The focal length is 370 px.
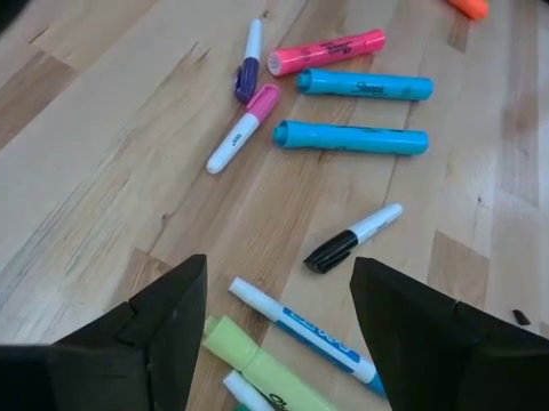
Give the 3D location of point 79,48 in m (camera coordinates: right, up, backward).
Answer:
(-0.131, 0.105, -0.238)

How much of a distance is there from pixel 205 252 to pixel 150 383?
0.490 ft

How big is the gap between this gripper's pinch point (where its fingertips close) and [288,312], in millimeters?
98

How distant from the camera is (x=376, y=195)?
26.9cm

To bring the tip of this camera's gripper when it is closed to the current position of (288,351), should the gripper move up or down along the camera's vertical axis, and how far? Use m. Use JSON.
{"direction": "down", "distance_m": 0.058}

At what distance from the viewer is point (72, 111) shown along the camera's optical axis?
0.711ft

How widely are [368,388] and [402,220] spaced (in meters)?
0.115

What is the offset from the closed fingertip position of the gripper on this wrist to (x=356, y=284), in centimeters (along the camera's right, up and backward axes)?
(2.0, -0.2, 0.5)

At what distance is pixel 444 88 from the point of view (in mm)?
357

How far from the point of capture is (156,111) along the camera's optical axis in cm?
23.7

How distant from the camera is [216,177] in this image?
0.231 metres

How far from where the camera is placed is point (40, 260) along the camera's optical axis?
17.6 cm

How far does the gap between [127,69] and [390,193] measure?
0.204m

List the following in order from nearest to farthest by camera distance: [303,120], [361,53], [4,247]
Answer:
[4,247] < [303,120] < [361,53]

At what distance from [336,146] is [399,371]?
200 millimetres

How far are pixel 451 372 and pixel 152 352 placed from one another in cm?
5.2

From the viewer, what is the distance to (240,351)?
17.8 centimetres

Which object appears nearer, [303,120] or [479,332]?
[479,332]

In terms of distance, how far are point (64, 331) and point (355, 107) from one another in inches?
9.99

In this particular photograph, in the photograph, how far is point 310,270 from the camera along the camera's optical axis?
0.225 metres

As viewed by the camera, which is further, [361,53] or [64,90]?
[361,53]

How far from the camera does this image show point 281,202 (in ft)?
0.786

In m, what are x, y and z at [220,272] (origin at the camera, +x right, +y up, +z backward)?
(-0.031, -0.037, -0.205)

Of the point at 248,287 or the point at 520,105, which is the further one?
the point at 520,105

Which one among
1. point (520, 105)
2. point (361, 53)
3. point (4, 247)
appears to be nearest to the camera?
point (4, 247)

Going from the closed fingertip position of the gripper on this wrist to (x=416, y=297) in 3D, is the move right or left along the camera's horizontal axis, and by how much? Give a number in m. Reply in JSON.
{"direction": "right", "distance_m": 0.028}

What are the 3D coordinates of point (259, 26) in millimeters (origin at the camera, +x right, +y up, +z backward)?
(-13, 142, -294)
